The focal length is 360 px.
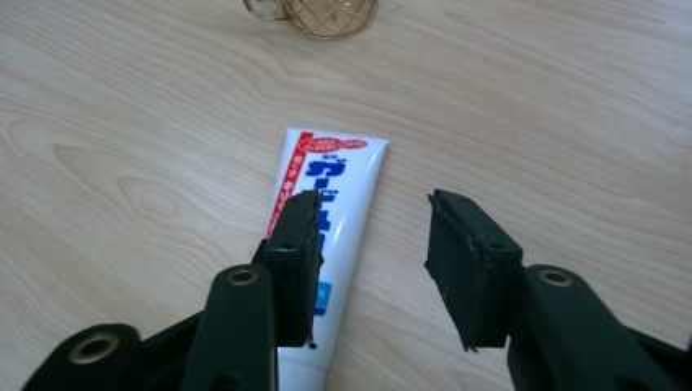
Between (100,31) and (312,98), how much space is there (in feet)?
0.605

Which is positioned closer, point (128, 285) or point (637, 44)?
point (128, 285)

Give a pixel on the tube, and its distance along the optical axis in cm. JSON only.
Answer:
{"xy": [335, 178], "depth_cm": 18.7}

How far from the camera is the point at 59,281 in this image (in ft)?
0.621

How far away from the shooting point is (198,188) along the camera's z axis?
0.690ft

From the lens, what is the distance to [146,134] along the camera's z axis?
9.03 inches

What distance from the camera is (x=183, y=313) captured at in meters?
0.179

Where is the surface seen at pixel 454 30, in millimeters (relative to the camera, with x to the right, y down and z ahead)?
(80, -121, 258)

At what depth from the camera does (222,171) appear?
21.4 cm

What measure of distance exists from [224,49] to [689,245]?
1.011 feet

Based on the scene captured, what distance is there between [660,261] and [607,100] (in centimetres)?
10.5

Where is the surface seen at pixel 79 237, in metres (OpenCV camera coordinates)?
(-0.151, 0.024, 0.200)

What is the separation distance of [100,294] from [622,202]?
0.939 ft

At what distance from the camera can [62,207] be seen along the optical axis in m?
0.209

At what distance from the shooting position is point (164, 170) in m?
0.217

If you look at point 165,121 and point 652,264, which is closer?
point 652,264

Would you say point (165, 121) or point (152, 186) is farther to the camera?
point (165, 121)

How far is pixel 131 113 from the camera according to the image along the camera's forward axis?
0.238 meters
